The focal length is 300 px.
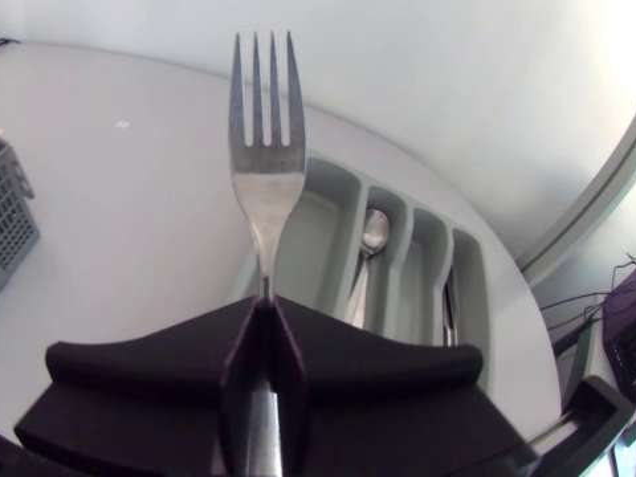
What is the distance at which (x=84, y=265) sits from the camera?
0.220 metres

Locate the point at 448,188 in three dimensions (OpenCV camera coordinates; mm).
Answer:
(273, -98, 579)

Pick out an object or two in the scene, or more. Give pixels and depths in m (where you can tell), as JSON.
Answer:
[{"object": "drawer organizer", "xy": [323, 245], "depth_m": 0.348}, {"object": "fork", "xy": [265, 150]}, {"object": "spoon", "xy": [372, 232], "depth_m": 0.360}]

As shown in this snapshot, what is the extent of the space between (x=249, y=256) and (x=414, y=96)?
49.7 centimetres

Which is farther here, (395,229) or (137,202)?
(395,229)

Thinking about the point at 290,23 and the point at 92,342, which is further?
the point at 290,23

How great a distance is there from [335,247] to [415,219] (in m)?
0.123

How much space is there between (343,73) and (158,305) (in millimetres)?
525

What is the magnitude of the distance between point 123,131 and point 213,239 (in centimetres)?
23.1

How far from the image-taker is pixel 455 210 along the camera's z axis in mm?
535

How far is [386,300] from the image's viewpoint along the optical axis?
308mm

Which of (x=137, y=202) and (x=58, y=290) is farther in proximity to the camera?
(x=137, y=202)

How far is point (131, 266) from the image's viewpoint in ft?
0.796

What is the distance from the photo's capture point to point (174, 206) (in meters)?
0.304

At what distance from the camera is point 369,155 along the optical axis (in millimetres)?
531

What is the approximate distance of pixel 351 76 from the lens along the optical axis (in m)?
0.534

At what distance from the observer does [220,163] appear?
37.5 centimetres

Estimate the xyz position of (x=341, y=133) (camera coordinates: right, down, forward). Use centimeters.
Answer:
(4.8, -19.8, 54.8)
